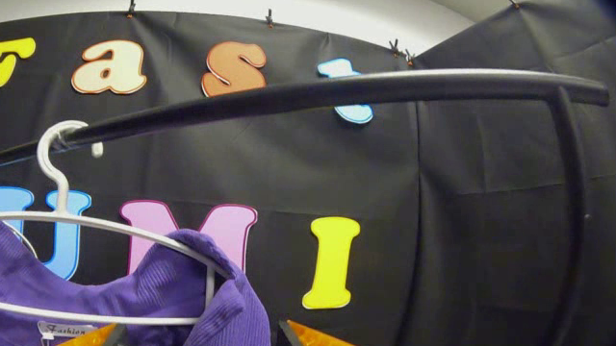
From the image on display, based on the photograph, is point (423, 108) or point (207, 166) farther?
point (423, 108)

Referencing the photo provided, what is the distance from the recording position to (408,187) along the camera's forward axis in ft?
3.328

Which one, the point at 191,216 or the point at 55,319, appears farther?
the point at 191,216

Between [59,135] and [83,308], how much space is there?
0.607 feet

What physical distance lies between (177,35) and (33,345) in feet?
3.355

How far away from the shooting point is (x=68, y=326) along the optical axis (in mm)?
174

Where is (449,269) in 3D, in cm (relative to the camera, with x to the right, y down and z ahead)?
(48.7, 32.8, 88.9)

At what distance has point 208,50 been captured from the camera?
88.3 cm

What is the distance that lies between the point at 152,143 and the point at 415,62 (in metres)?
1.140

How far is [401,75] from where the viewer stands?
0.159 meters

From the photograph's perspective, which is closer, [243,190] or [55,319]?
[55,319]

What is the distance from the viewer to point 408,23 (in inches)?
67.96

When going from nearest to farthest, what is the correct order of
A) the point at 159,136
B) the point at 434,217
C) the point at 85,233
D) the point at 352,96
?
the point at 352,96 < the point at 85,233 < the point at 159,136 < the point at 434,217

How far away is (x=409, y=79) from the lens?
15.7 cm

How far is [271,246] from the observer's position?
776mm

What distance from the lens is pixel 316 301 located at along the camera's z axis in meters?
0.789

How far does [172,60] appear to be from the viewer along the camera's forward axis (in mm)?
832

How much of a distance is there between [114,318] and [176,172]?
0.582 meters

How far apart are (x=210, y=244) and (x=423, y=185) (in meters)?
0.940

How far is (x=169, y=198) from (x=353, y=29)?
1.288 metres

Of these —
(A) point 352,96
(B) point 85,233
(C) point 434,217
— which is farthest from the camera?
(C) point 434,217

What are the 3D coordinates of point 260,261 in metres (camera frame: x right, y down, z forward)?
(-0.113, 0.257, 0.753)

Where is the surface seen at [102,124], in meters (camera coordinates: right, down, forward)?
(-0.151, -0.045, 0.192)
